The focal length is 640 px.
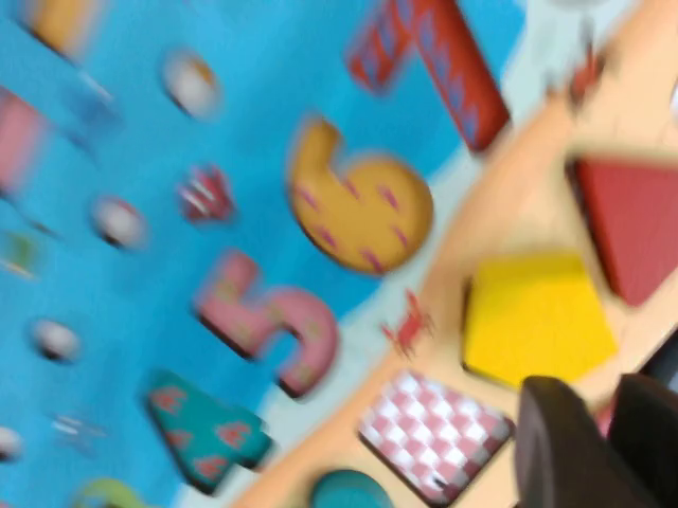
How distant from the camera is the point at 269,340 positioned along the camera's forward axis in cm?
16.8

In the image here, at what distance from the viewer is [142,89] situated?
153 millimetres

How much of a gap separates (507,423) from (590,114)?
8.2 cm

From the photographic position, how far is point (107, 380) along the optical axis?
6.94 inches

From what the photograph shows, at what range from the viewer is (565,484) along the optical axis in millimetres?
80

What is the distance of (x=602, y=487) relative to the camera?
0.260ft

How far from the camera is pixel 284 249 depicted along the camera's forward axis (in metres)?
0.16

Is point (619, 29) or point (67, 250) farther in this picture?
point (67, 250)

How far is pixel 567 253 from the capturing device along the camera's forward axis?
154mm

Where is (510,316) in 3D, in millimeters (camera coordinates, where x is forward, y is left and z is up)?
(155, -41, -14)

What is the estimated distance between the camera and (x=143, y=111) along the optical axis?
0.507ft

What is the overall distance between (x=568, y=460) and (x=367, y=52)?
99mm

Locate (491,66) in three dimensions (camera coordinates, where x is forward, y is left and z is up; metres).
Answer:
(0.144, -0.033, 0.043)

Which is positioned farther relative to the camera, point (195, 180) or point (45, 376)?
point (45, 376)

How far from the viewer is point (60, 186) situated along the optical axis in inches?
6.39

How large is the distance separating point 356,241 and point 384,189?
15 mm

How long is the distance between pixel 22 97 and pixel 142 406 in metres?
0.09

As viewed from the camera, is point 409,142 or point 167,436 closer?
point 409,142

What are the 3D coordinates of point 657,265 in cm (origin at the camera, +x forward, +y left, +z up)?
(14.7, -7.2, -0.1)

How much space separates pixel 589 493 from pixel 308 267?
9.6cm

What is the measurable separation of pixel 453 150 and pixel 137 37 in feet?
0.26
